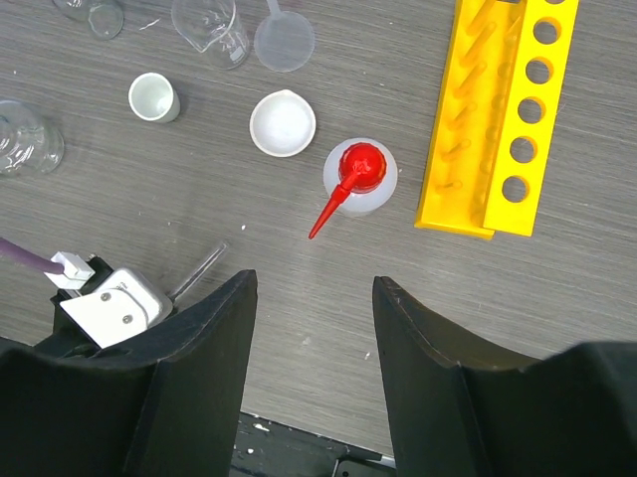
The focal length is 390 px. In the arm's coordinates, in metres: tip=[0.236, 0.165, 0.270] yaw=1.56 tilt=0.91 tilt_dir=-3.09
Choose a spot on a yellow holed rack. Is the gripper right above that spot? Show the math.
Yellow holed rack: at (494, 45)
Spot straight below the gripper: (336, 262)
Offset right in the image ≈ 0.152 m
Offset up in the image ≈ 0.213 m
Image right, in the arm's axes = (cos(yaw), sin(yaw)) = (cos(1.56), sin(1.56)) = (0.011, 1.000)
Image up, in the arm's axes = (-sin(yaw), cos(yaw)) = (-1.000, 0.011)
Move = offset right × image right + offset up × image up = 0.152 × (0.011, 1.000) + 0.213 × (-1.000, 0.011) = (-0.211, 0.154) m
Target = tip + move = (0.236, 0.165) + (-0.211, 0.154) = (0.025, 0.319) m
Distance to move = √((-0.211)² + 0.154²) = 0.261 m
Lined up (within 0.02 m)? 0.261 ≥ 0.02, so no
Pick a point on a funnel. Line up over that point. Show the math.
Funnel: at (284, 37)
Spot straight below the gripper: (336, 262)
Offset right in the image ≈ -0.057 m
Offset up in the image ≈ 0.235 m
Image right, in the arm's axes = (cos(yaw), sin(yaw)) = (cos(1.56), sin(1.56)) = (0.011, 1.000)
Image up, in the arm's axes = (-sin(yaw), cos(yaw)) = (-1.000, 0.011)
Move = offset right × image right + offset up × image up = -0.057 × (0.011, 1.000) + 0.235 × (-1.000, 0.011) = (-0.236, -0.054) m
Target = tip + move = (0.236, 0.165) + (-0.236, -0.054) = (0.000, 0.111) m
Distance to move = √((-0.236)² + (-0.054)²) = 0.242 m
Already lined up (within 0.02 m)? 0.242 ≥ 0.02, so no
